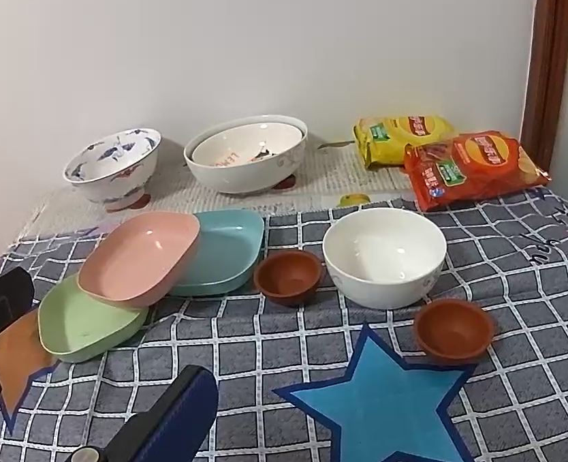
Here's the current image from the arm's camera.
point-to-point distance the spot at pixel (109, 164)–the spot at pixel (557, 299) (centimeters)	73.3
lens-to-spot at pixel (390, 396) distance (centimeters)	32.1
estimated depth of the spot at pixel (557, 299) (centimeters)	36.7
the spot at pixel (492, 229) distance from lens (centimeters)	48.4
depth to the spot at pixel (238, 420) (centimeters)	32.9
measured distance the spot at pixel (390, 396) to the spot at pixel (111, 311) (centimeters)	32.2
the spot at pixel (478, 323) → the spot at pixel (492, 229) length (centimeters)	18.9
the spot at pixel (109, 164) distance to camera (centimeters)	72.4
